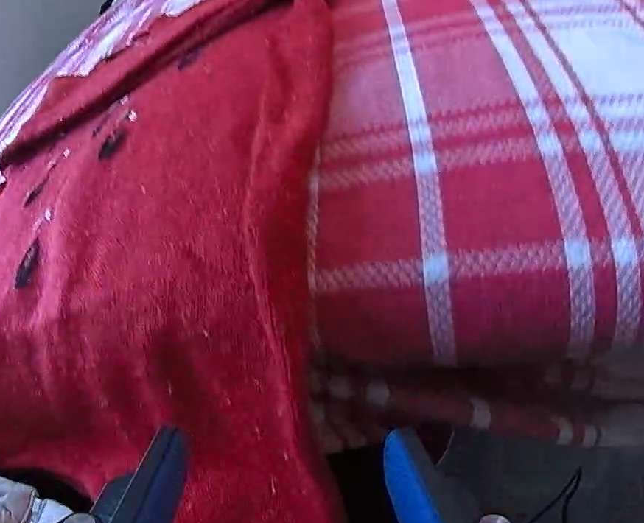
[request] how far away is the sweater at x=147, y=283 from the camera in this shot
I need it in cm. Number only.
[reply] 15.7
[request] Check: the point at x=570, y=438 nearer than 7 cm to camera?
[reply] no
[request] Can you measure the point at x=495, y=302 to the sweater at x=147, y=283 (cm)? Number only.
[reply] 11.8
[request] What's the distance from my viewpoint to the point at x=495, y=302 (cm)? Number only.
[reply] 11.2
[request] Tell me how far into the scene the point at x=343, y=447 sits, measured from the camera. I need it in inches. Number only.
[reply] 6.4
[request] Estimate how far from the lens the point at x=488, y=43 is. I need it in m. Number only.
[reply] 0.154
